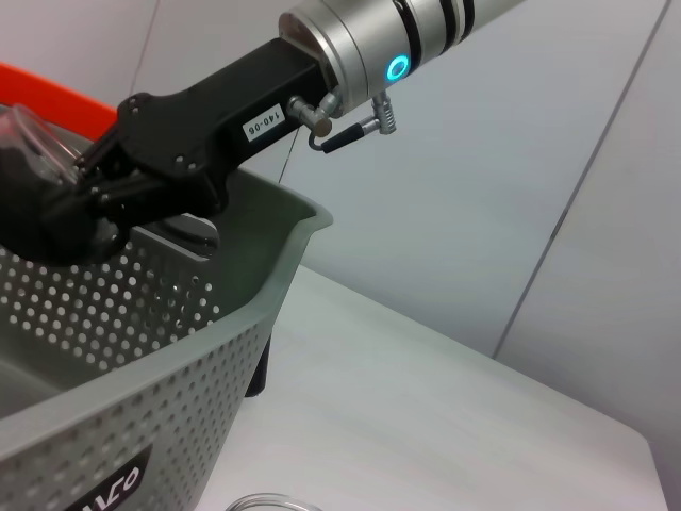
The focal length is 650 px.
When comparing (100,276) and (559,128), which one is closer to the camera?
(100,276)

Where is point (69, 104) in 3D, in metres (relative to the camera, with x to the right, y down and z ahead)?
(-0.162, -0.096, 0.402)

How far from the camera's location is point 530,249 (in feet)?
2.814

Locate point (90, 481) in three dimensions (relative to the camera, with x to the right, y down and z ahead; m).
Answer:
(-0.075, 0.068, 0.201)

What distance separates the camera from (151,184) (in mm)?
307

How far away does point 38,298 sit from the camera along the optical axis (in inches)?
16.71

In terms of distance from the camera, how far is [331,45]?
31.9 cm

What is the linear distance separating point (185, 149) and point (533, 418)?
21.65 inches

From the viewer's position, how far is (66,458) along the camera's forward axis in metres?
0.180

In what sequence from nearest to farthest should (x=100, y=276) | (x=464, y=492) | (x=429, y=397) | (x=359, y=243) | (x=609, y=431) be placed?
(x=100, y=276)
(x=464, y=492)
(x=429, y=397)
(x=609, y=431)
(x=359, y=243)

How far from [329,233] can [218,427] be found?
617 millimetres

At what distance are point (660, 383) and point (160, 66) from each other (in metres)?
0.733

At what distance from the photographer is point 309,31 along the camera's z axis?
1.052ft

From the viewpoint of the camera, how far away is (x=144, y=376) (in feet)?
0.630

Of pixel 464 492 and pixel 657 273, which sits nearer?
pixel 464 492

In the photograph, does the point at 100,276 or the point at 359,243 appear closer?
the point at 100,276

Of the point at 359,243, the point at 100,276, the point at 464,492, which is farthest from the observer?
the point at 359,243

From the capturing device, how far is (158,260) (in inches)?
15.85

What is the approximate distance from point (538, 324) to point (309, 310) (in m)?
0.321

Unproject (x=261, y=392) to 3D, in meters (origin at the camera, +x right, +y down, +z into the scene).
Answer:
(-0.061, 0.110, 0.539)

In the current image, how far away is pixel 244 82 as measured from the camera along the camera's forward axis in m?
0.323

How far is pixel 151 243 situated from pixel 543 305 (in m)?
0.609

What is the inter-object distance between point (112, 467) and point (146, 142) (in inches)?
6.31
